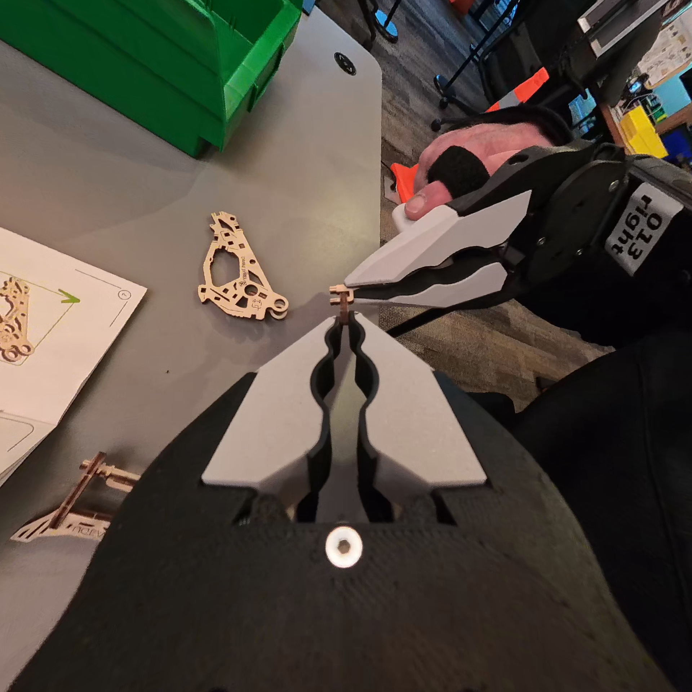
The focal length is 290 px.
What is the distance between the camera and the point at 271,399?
0.084 metres

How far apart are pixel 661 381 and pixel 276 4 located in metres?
0.464

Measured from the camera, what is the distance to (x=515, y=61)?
174.3cm

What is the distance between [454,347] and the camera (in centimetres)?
146.0

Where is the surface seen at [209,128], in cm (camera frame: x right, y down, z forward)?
(-9.7, -15.4, 20.6)

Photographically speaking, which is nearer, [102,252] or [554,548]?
[554,548]

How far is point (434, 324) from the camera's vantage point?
1431mm

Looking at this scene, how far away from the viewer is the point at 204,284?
21.1 cm

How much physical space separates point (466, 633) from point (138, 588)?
1.92 inches

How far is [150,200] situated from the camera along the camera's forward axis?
0.208 meters

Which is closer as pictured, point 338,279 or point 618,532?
point 618,532

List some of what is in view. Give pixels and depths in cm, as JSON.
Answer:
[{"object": "green bin", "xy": [150, 56], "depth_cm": 17.3}, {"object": "grey table", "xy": [299, 168], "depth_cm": 29.6}, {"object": "instruction sheet", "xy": [56, 325], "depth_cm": 15.7}, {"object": "partly built wooden assembly", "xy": [75, 493], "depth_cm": 13.4}]

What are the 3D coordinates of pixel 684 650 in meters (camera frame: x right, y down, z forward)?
(0.166, 0.149, 0.143)

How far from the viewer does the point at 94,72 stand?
0.191 metres

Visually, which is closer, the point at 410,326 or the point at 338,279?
the point at 338,279

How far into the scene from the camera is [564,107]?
1787mm

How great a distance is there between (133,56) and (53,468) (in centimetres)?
23.9

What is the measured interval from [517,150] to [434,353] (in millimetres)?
1237
